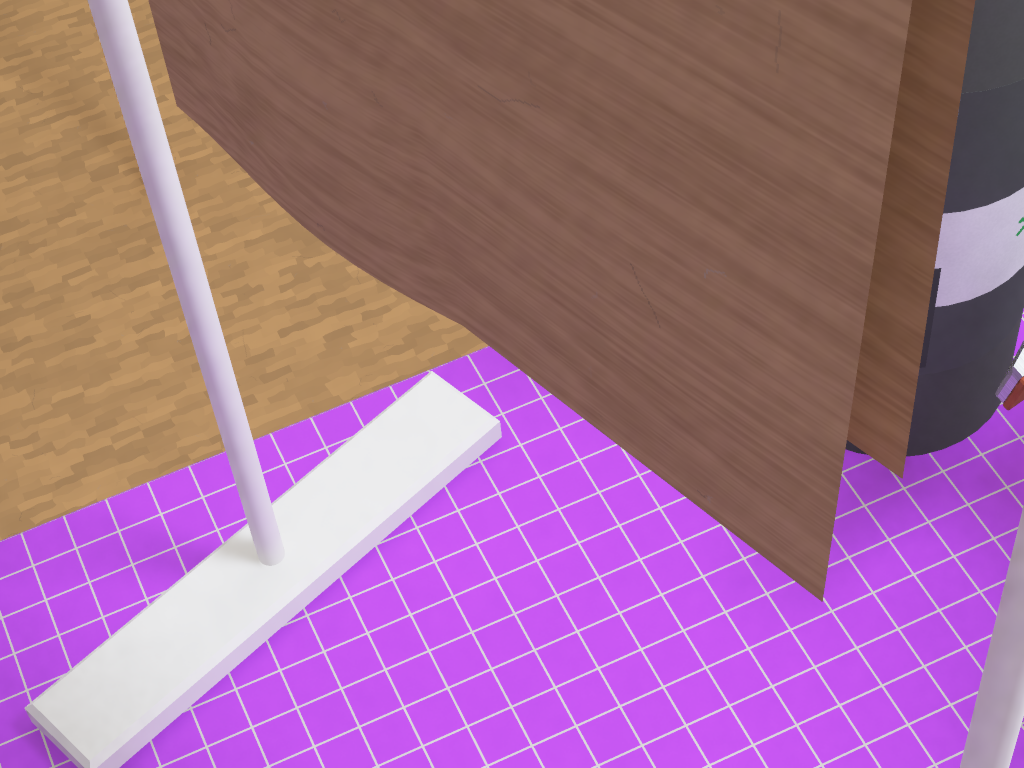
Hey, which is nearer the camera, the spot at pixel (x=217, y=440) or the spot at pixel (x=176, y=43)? The spot at pixel (x=176, y=43).
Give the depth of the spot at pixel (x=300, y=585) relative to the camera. Roughly 22.2 inches from the viewpoint.
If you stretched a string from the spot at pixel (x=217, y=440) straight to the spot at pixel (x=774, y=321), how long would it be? approx 59.5 inches
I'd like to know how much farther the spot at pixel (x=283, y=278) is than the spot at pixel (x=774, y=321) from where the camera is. By about 62.8 inches.
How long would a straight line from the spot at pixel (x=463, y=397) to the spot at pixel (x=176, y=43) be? They're about 9.5 inches apart.
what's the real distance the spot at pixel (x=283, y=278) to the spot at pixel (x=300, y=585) Roughly 52.2 inches.
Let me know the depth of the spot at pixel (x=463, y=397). About 23.7 inches from the camera.
